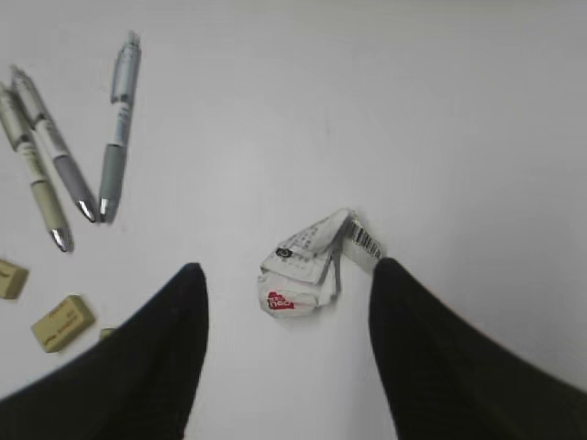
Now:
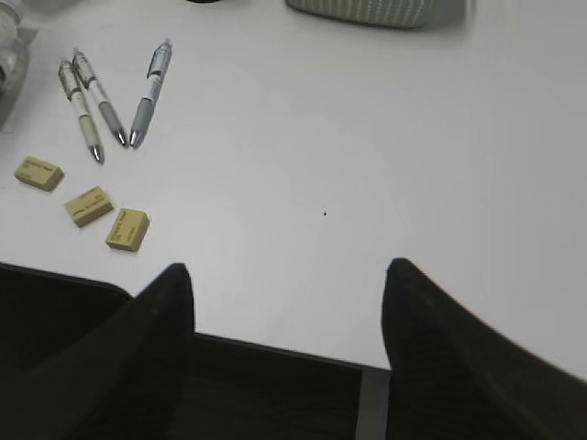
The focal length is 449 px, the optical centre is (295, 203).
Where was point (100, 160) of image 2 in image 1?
[67, 249]
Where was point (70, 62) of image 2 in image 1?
[8, 91]
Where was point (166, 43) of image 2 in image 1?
[131, 42]
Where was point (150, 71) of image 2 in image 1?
[114, 94]
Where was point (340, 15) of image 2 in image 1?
out of view
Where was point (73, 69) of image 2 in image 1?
[14, 102]
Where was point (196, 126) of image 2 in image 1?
[185, 181]
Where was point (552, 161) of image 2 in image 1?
out of view
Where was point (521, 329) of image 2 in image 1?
out of view
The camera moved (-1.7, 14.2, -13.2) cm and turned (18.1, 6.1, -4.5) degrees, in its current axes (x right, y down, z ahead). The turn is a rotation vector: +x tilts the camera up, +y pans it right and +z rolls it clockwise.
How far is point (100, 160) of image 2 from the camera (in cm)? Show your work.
In image 1: (67, 249)
Lens distortion: small
Corrected for the turn = (67, 249) rotated by (-18.1, -6.1, 4.5) degrees = (-30, 387)
Disparity in y = 387 - 160 = 227 px
Pixels from centre = 387 - 203 = 184 px
Depth = (focal length · move down - pixels from centre · move ahead) / disparity = (449 · 14.2 - 184 · (-13.2)) / 227 = (6375.8 - (-2428.8)) / 227 = 8804.6 / 227 = 38.8 cm
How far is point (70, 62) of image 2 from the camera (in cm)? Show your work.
In image 1: (8, 91)
Lens distortion: small
Corrected for the turn = (8, 91) rotated by (-18.1, -6.1, 4.5) degrees = (-47, 207)
Disparity in y = 207 - 62 = 145 px
Pixels from centre = 207 - 203 = 4 px
Depth = (focal length · move down - pixels from centre · move ahead) / disparity = (449 · 14.2 - 4 · (-13.2)) / 145 = (6375.8 - (-52.8)) / 145 = 6428.6 / 145 = 44.3 cm
